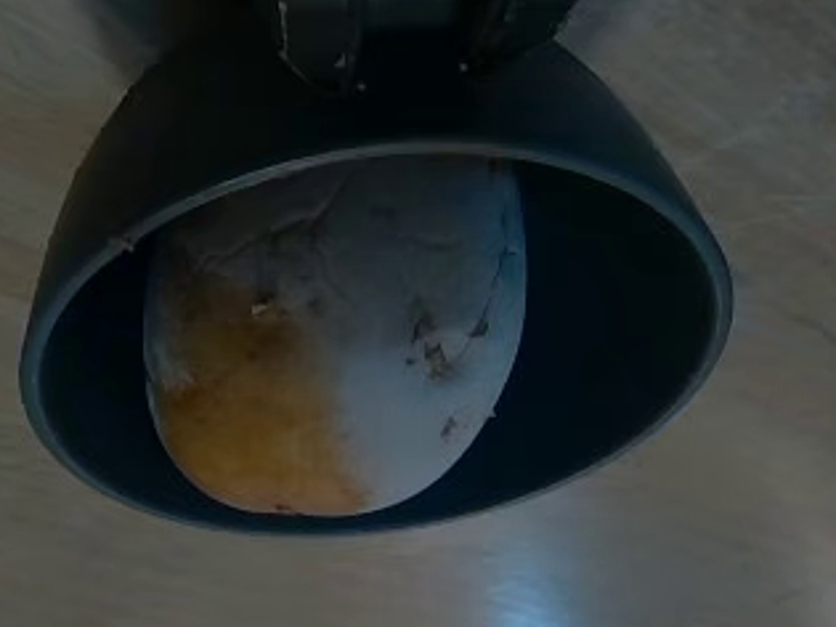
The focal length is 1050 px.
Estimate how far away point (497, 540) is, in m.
0.33
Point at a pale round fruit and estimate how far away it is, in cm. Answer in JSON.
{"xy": [333, 312], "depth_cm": 12.7}
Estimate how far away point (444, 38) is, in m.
0.10
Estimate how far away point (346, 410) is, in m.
0.13
